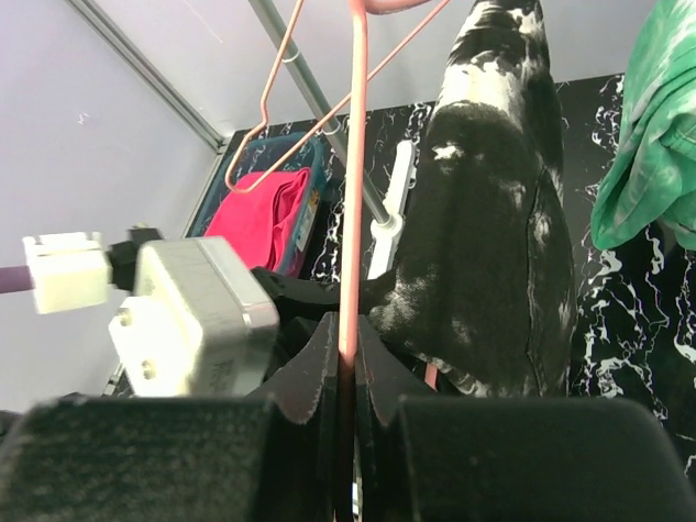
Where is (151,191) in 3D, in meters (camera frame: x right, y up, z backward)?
(-0.463, 0.163, -1.013)

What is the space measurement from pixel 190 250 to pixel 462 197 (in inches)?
5.59

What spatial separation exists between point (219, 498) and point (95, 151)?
3.391ft

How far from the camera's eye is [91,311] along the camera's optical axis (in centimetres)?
90.1

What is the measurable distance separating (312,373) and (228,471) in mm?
58

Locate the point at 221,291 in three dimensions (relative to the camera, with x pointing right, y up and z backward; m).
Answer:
(-0.035, -0.008, -0.118)

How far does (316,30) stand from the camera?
782 millimetres

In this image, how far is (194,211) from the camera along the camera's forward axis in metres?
1.03

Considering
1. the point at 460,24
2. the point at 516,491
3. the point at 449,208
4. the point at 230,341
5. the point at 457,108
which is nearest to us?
the point at 516,491

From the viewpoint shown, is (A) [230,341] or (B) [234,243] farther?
(B) [234,243]

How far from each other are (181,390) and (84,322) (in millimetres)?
930

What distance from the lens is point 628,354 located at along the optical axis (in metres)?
0.51

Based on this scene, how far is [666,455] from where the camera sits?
0.03m

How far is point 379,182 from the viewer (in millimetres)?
815

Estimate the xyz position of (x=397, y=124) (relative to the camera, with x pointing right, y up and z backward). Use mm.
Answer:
(100, 275, -872)

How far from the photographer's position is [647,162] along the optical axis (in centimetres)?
31.9

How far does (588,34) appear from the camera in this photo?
2.176 ft

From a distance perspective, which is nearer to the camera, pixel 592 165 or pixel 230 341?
pixel 230 341

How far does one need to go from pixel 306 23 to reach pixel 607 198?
611 mm

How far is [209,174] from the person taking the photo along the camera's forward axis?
1.11 metres

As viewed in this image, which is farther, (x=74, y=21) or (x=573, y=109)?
(x=74, y=21)

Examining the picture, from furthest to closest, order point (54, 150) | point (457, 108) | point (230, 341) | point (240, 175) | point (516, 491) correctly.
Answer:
1. point (240, 175)
2. point (54, 150)
3. point (457, 108)
4. point (230, 341)
5. point (516, 491)

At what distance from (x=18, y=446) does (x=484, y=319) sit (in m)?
0.19
